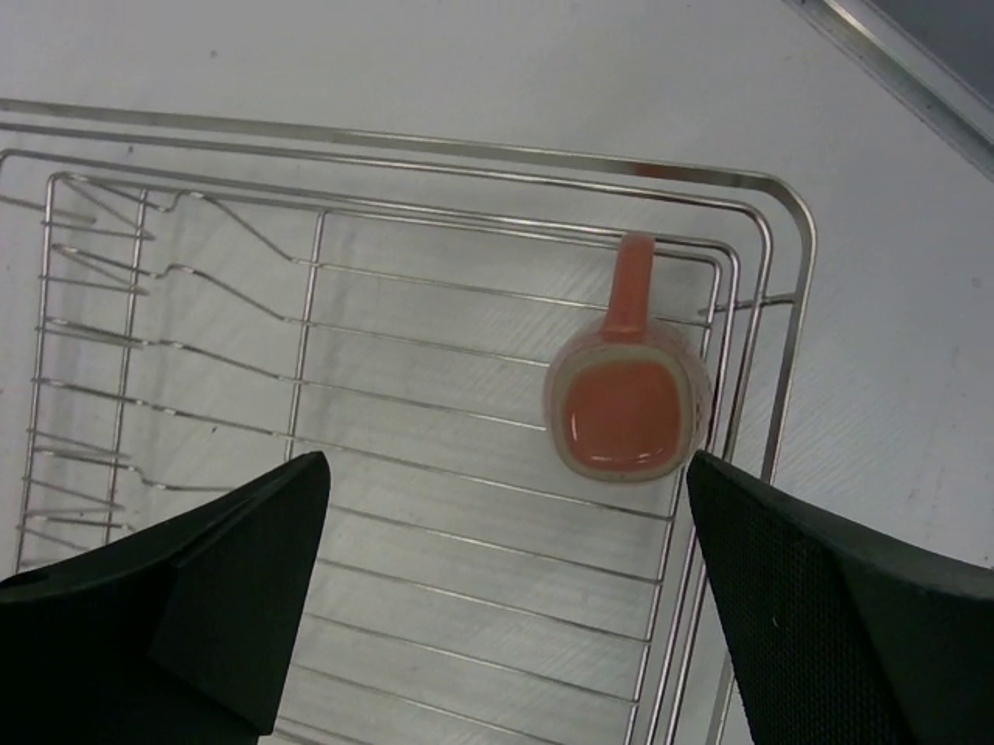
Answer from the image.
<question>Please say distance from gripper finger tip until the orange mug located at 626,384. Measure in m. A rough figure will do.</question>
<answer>Roughly 0.06 m.</answer>
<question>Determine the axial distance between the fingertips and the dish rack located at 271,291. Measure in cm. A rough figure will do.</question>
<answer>Roughly 17 cm.</answer>
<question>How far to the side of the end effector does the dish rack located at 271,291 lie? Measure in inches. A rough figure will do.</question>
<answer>Left by 5 in.</answer>
